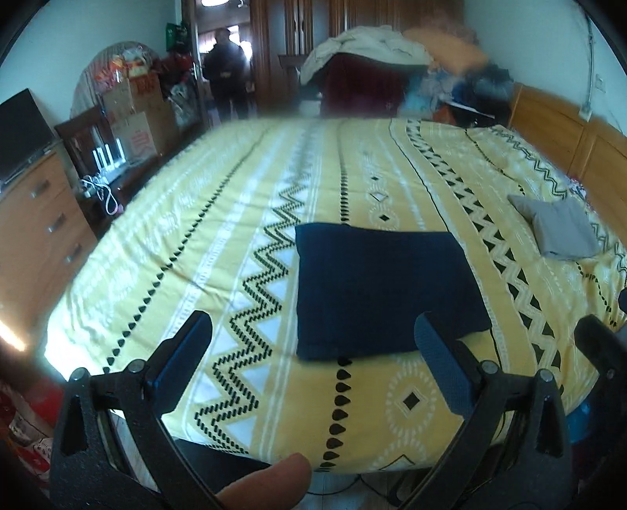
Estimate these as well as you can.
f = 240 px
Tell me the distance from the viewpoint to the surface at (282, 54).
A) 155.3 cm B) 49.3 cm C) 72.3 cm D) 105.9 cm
A
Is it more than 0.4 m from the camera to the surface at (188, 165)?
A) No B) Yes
B
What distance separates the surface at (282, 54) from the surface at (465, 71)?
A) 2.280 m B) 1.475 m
B
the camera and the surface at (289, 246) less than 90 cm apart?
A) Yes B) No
A
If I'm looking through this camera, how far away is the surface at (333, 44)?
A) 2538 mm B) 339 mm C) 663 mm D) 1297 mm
D
